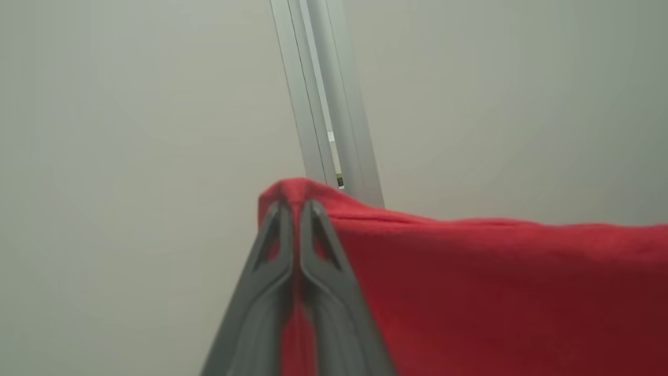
camera range to the point at <636, 109>	516 mm
measured depth of the point at <87, 44>	325 mm
the point at <640, 102>-the point at <71, 137> closer to camera	The point at <71, 137>
the point at <116, 203> z-depth	326 mm
